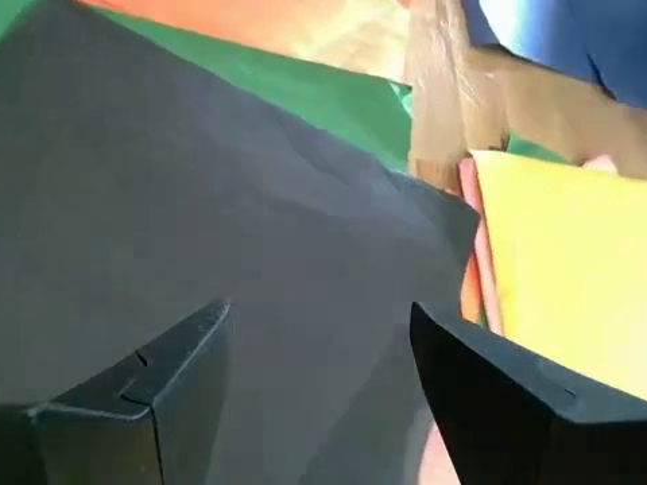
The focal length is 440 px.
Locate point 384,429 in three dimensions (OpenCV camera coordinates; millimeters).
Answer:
(31, 97, 228)

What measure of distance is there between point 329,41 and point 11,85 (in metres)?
0.211

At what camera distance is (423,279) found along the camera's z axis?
0.891 ft

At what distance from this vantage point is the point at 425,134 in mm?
320

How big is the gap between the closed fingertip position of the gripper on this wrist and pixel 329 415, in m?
0.131

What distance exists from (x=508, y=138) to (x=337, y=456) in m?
0.265

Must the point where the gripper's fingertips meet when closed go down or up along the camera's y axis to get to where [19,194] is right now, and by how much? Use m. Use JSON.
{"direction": "up", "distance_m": 0.043}

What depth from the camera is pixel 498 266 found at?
0.293 meters

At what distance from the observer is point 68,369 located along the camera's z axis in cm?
18.7

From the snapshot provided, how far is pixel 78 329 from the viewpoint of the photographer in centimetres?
19.4

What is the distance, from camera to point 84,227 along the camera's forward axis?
0.695ft

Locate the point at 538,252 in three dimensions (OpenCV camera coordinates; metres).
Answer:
(0.146, 0.007, 0.311)

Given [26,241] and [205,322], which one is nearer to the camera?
[205,322]

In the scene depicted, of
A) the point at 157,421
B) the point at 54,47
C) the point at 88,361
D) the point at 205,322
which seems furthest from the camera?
the point at 54,47

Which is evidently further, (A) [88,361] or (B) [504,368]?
(A) [88,361]

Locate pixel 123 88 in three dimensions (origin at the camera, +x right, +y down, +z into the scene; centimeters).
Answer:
(-11.9, -9.2, 24.9)

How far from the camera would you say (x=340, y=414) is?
0.732 ft

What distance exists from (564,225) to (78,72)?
339mm

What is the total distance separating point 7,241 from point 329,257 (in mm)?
166

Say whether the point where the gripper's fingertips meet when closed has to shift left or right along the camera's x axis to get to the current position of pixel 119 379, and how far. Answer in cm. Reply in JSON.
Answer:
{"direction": "left", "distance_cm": 3.1}

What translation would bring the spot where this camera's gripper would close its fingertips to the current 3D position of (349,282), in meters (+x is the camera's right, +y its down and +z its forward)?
(0.014, 0.004, 0.144)

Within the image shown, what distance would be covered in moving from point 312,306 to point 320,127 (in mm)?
121

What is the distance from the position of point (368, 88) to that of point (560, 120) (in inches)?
6.88

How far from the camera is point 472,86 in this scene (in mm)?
357

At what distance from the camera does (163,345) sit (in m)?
0.073

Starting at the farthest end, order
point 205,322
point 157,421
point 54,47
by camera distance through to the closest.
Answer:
point 54,47 → point 205,322 → point 157,421

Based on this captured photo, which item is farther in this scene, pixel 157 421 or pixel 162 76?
pixel 162 76
